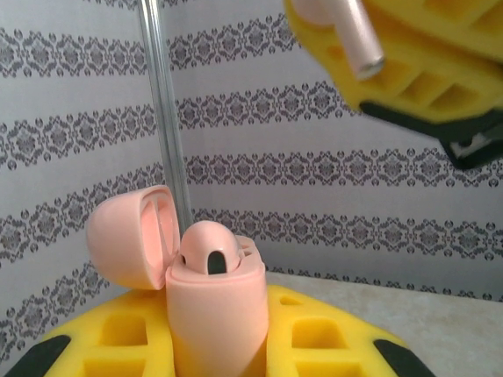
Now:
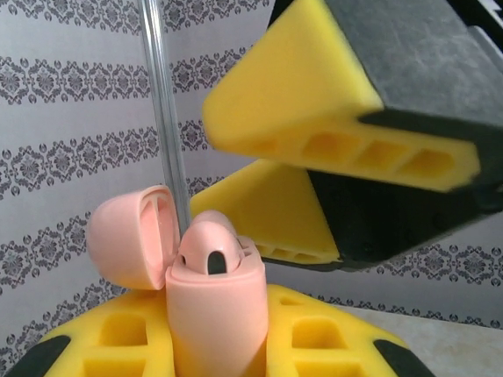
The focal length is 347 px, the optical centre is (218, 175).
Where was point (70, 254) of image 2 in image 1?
[68, 230]
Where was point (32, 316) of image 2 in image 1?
[31, 291]
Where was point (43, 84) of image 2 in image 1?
[38, 57]
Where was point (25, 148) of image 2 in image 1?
[20, 122]
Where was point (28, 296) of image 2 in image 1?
[27, 271]
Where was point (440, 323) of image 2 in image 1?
[434, 296]
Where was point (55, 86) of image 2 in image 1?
[50, 60]
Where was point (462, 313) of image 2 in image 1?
[455, 287]
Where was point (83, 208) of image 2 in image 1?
[81, 184]
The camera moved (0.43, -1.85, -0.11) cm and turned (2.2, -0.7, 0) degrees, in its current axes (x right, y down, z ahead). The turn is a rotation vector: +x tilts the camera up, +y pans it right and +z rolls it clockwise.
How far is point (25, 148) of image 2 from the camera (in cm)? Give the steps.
Same point in image 1: (20, 122)
Lens distortion: small
Without the rotation = (20, 122) rotated by (-2.2, 0.7, 0) degrees = (27, 136)
Shift in y = 136 - 148 = -12 px
Pixels from centre = 136 - 175 = -39 px
Depth = (focal length × move down - pixels from centre × move ahead) / shift = (347 × (-1.85) - (-39) × (-0.11)) / (-12) = (-641.95 - 4.29) / (-12) = -646.24 / (-12) = 53.9 cm
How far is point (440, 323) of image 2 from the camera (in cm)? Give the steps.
Same point in image 1: (434, 296)
Lens distortion: small
Without the rotation = (434, 296) rotated by (-2.2, 0.7, 0) degrees = (443, 312)
Shift in y = 312 - 323 = -11 px
Pixels from centre = 312 - 175 = 137 px
Depth = (focal length × move down - pixels from centre × move ahead) / shift = (347 × (-1.85) - 137 × (-0.11)) / (-11) = (-641.95 - (-15.07)) / (-11) = -626.88 / (-11) = 57.0 cm
